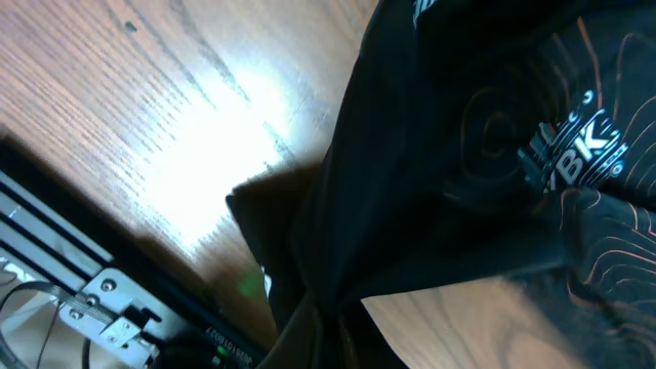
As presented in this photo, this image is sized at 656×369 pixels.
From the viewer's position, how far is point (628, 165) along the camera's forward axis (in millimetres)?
211

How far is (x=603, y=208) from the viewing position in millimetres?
219

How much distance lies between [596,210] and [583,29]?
0.115 meters

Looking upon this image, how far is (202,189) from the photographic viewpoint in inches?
8.81

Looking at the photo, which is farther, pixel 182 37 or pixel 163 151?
pixel 163 151

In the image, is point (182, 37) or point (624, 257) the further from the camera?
point (624, 257)

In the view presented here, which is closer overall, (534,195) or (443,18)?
(443,18)

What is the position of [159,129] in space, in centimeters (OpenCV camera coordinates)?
(-10.8, -3.5, 20.8)

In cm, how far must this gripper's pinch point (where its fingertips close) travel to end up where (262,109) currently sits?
13.9

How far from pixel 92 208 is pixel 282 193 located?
135 mm

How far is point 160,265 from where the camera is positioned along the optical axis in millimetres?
249

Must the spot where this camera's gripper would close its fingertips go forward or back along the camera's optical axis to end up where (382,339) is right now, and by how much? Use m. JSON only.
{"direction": "back", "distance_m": 0.032}

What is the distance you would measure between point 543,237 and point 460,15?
15.3cm

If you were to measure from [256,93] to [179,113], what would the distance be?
5.0cm

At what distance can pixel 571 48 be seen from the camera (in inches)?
7.47

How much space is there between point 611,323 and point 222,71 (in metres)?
0.336

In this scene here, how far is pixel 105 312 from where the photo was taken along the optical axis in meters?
0.228

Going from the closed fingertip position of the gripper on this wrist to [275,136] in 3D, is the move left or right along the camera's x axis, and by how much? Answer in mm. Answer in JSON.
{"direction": "left", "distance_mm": 34}

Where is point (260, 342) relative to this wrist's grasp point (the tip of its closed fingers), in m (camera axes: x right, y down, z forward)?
(-0.058, 0.098, 0.183)

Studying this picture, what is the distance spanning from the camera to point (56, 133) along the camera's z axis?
0.692 ft

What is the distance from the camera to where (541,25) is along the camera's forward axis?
0.185m

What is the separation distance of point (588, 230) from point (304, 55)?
217 millimetres

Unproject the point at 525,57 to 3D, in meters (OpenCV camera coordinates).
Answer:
(0.114, -0.074, 0.193)

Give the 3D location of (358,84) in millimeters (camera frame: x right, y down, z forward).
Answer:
(15, -56, 184)

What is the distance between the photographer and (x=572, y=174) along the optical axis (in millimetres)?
215
